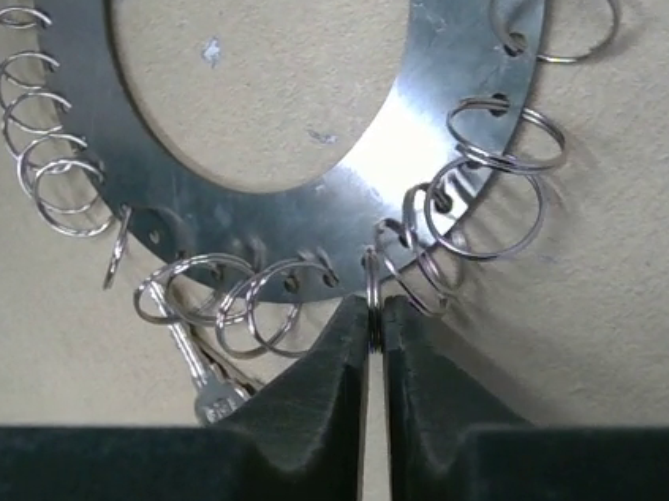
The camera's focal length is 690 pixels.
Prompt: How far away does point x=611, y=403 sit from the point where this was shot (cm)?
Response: 13.1cm.

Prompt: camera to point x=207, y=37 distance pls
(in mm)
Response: 165mm.

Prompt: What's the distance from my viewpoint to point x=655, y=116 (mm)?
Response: 116mm.

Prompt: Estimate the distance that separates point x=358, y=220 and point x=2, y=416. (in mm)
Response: 172mm.

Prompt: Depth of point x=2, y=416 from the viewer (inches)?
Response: 9.9in.

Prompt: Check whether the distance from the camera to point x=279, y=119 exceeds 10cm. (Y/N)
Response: Y.

